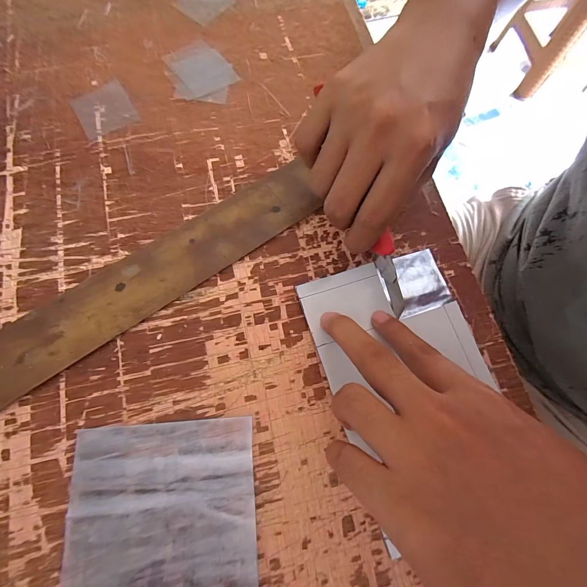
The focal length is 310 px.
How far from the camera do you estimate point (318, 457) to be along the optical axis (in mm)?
198

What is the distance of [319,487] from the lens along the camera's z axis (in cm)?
19.3

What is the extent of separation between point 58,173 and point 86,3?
0.645ft

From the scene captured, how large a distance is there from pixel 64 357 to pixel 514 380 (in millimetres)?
306

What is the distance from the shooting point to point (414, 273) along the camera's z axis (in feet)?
0.767

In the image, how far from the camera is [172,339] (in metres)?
0.216

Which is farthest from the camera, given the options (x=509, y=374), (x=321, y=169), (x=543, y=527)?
(x=509, y=374)

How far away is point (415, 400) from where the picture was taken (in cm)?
14.2

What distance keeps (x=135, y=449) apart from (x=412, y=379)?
17.1 cm

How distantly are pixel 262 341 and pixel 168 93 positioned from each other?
23.7 centimetres

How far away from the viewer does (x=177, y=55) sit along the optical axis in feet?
0.952

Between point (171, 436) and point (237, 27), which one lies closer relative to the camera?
point (171, 436)

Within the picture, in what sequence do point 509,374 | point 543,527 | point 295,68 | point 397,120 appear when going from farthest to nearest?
point 295,68
point 509,374
point 397,120
point 543,527

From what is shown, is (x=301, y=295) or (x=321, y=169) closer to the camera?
(x=321, y=169)

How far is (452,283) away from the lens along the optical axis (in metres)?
0.238

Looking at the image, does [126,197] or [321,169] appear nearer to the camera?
[321,169]

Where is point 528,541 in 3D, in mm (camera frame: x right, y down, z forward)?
(69, 73, 92)

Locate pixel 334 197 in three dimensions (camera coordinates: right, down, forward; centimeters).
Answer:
(2.5, -5.9, 19.1)

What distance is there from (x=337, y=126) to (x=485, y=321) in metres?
0.171

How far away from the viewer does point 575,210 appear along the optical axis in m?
0.268

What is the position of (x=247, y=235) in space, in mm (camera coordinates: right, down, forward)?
(-35, -44, 237)

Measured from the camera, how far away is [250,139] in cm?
26.6

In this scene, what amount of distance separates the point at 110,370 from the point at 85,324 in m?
0.036
